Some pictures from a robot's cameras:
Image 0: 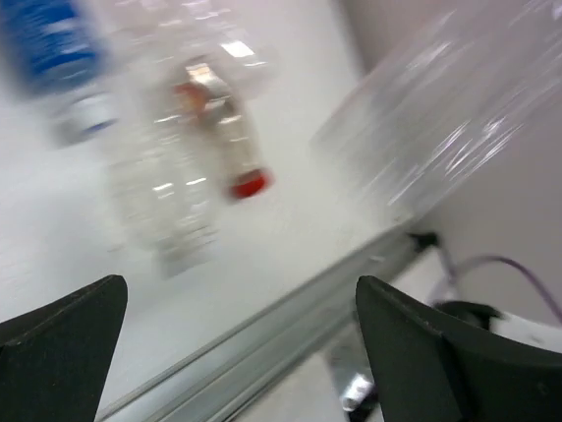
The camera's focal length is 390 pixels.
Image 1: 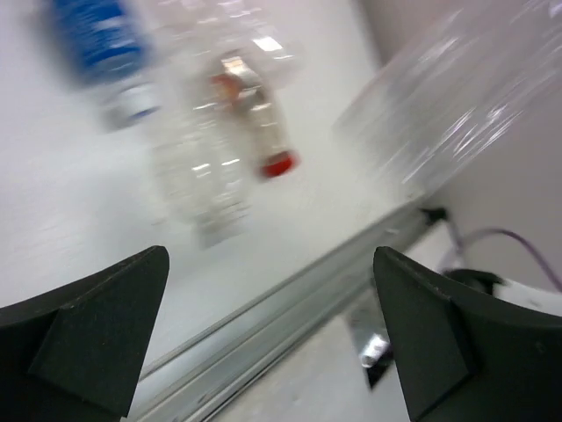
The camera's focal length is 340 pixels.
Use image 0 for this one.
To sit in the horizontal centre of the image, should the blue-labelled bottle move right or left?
right
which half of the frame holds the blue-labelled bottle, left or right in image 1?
left
